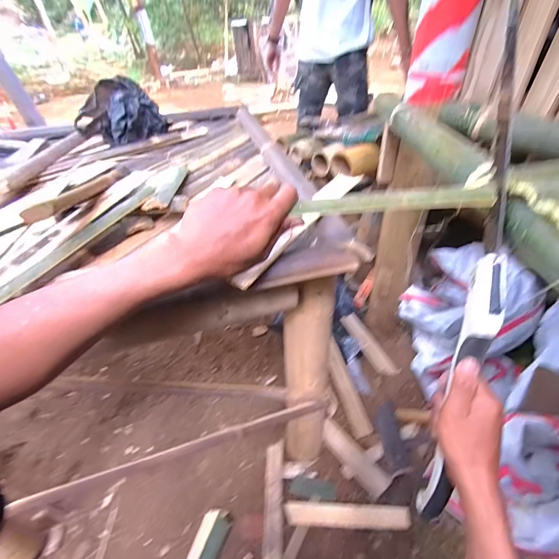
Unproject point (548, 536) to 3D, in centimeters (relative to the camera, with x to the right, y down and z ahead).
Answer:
(53.5, 51.1, 62.5)

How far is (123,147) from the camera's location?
721 mm

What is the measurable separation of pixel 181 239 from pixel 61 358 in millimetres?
137

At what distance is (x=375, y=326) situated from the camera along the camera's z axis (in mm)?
1083

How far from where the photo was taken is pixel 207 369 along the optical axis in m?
1.057

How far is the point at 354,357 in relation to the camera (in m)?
0.996

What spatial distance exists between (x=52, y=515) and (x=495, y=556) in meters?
0.967

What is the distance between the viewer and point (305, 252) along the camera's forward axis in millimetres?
391

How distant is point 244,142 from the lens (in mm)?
777

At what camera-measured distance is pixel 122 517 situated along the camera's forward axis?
0.766 meters

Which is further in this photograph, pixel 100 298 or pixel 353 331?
pixel 353 331

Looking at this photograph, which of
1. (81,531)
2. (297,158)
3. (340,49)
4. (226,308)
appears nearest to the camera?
(226,308)

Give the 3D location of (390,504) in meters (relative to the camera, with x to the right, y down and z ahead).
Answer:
(0.253, 0.513, 0.718)

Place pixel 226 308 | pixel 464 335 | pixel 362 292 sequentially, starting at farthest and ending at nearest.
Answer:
pixel 362 292 → pixel 226 308 → pixel 464 335

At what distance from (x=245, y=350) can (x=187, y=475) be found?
41.2 centimetres

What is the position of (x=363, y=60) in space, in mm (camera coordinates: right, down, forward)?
(388, -1013, 1460)

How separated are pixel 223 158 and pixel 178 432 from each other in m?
0.751

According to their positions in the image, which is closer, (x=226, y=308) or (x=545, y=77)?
(x=226, y=308)

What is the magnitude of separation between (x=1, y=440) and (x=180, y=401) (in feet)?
1.583

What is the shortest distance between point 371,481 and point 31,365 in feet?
2.574

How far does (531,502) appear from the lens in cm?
68.4

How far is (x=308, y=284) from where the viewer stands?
0.457 meters

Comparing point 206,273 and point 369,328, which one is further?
point 369,328
